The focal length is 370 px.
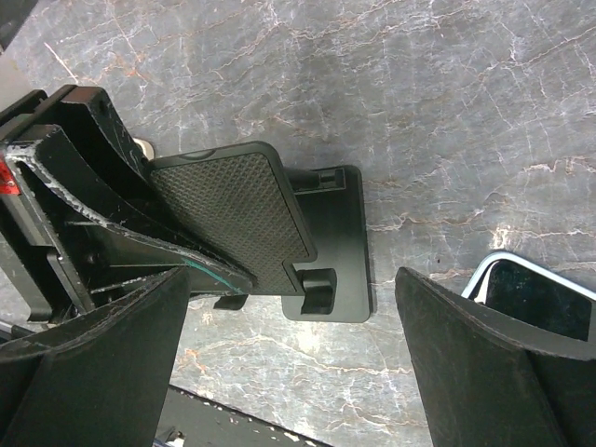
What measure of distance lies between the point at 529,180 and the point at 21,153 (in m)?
0.257

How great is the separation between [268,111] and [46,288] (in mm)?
195

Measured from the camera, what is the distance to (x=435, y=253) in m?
0.246

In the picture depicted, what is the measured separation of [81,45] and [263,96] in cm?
22.5

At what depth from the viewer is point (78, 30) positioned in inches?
14.56

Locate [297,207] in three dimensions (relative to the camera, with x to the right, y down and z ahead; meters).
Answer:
(0.001, -0.007, 0.159)

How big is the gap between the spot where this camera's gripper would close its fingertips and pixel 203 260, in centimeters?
5.3

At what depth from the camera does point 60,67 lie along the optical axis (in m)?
0.385

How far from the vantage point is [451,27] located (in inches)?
9.17

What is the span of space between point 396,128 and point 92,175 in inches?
7.45

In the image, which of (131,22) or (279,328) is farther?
(131,22)

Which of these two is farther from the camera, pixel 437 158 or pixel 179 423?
pixel 179 423

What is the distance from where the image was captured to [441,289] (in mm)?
115

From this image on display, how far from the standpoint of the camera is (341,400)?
281 millimetres

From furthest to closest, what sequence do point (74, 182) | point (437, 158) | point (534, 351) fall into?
point (437, 158) > point (74, 182) > point (534, 351)

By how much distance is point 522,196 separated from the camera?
22.3 centimetres

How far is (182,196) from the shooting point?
166 mm

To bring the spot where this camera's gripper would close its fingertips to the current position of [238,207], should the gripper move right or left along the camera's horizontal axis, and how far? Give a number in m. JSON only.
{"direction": "left", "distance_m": 0.024}

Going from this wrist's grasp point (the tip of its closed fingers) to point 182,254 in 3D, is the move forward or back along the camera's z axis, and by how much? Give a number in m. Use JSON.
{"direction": "forward", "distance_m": 0.024}

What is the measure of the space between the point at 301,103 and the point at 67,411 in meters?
0.249

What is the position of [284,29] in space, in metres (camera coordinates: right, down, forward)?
(-0.009, -0.150, 0.279)

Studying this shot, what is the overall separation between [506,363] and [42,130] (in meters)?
0.163

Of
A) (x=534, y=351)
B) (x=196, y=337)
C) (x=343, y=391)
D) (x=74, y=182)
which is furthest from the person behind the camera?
(x=196, y=337)

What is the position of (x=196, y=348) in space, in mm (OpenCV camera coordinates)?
(-93, 115, 336)

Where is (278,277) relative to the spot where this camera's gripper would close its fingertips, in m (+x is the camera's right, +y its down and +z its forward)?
(-0.007, 0.008, 0.045)

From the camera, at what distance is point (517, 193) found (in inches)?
8.83

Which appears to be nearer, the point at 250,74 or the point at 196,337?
the point at 250,74
